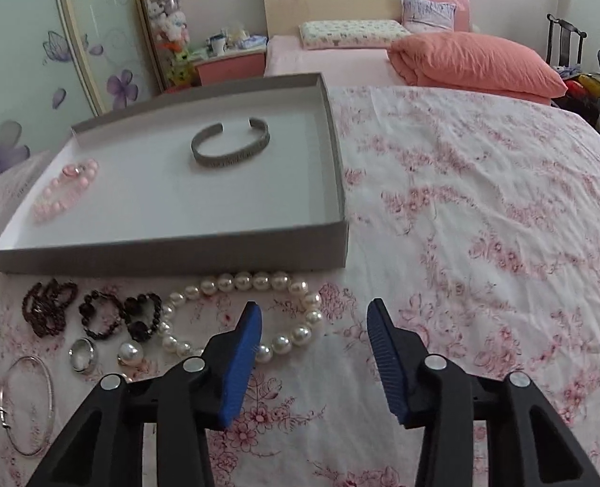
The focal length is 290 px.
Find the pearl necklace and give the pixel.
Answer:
(244, 281)

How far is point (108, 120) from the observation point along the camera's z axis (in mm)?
273

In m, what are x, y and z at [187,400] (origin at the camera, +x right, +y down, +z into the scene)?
(-0.029, 0.040, 0.064)

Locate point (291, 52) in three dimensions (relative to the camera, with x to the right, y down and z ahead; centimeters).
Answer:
(-6.1, -103.4, 134.8)

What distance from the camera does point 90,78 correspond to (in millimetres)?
1028

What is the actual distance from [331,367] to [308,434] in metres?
0.031

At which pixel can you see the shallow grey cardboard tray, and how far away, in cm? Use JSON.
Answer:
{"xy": [174, 254], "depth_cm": 13.4}

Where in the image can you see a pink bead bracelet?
[66,190]

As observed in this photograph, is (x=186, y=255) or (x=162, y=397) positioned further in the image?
(x=186, y=255)

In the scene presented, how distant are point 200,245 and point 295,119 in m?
0.171

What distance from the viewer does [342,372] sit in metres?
0.116

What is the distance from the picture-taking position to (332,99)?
27.9 cm

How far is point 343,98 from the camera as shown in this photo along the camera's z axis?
27.9 centimetres

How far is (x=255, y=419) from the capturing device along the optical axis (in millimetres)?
105

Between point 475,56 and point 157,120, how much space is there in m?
1.050

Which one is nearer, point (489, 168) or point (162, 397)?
point (162, 397)

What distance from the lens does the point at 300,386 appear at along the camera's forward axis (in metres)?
0.113

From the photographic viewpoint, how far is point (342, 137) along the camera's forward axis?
0.750ft

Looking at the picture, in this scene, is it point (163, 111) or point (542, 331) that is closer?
point (542, 331)

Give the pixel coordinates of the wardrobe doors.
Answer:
[31, 45]

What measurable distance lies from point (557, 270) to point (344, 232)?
140 mm
